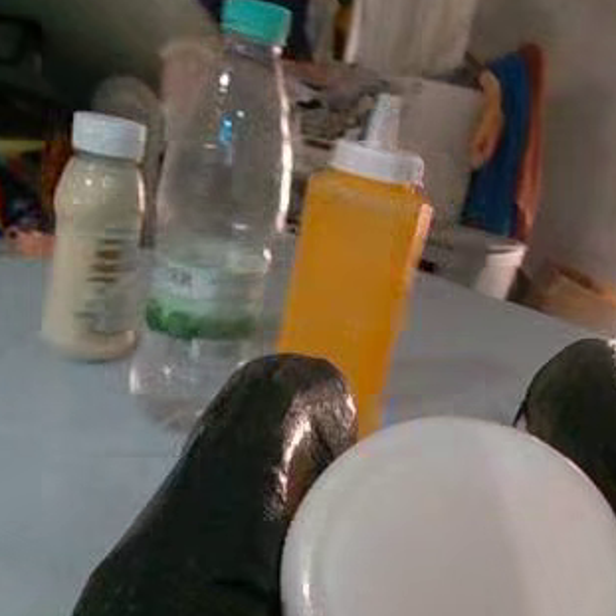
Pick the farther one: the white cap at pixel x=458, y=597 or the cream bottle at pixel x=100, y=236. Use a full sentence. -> Between the cream bottle at pixel x=100, y=236 and the white cap at pixel x=458, y=597, the one that lies farther from the camera is the cream bottle.
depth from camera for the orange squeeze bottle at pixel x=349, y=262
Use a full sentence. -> From the lens, the orange squeeze bottle at pixel x=349, y=262 is about 32.0 centimeters away.
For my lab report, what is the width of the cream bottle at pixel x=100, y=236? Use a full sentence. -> The width across the cream bottle at pixel x=100, y=236 works out to 4.5 centimeters.
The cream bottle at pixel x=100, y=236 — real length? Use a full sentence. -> The real-world length of the cream bottle at pixel x=100, y=236 comes to approximately 13.0 centimeters.
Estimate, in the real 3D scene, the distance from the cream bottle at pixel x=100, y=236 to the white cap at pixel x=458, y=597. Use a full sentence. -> Taking depth into account, the cream bottle at pixel x=100, y=236 and the white cap at pixel x=458, y=597 are 39.8 centimeters apart.
